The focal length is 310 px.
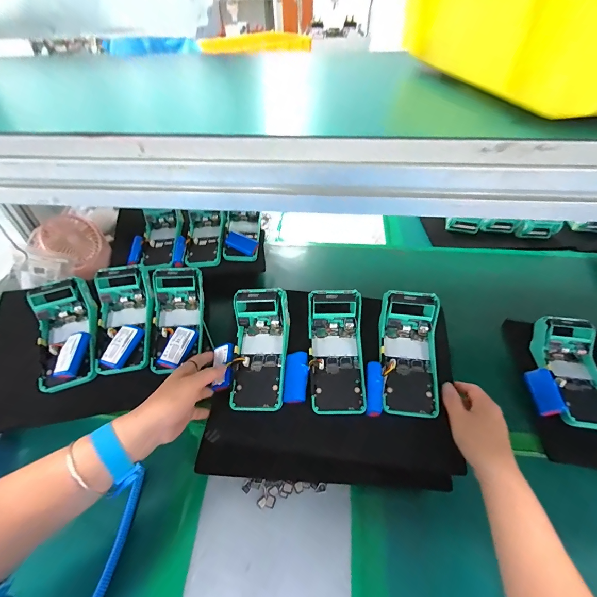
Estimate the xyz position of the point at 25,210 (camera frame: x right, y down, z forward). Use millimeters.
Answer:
(-665, -214, 758)

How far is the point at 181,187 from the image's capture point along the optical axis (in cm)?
26.4

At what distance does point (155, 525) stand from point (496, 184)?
1.784 ft

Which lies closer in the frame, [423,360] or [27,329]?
[423,360]

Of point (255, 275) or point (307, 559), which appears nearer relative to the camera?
point (307, 559)

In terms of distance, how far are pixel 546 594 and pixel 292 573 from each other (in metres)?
0.250

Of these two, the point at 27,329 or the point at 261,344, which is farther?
the point at 27,329

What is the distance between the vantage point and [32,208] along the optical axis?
0.758 metres

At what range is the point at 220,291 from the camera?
2.234 ft

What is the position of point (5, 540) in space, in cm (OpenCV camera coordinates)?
(-25.9, 21.3, 27.6)

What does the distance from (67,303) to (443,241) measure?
84.3 centimetres

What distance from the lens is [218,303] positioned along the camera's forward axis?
67.7 cm

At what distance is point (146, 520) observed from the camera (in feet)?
1.359

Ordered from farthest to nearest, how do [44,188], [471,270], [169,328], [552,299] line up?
[471,270], [552,299], [169,328], [44,188]

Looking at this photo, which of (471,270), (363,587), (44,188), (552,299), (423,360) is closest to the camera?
(44,188)

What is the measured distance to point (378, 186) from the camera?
9.58 inches

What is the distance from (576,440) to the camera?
457 mm

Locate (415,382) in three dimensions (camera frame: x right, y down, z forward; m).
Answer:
(0.165, 0.118, 0.439)

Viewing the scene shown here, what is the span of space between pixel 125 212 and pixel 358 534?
81.4 cm

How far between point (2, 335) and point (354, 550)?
63.1 cm

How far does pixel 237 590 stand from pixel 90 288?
0.483m

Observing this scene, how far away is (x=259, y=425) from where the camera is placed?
48.8cm

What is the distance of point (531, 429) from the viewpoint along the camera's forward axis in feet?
1.578
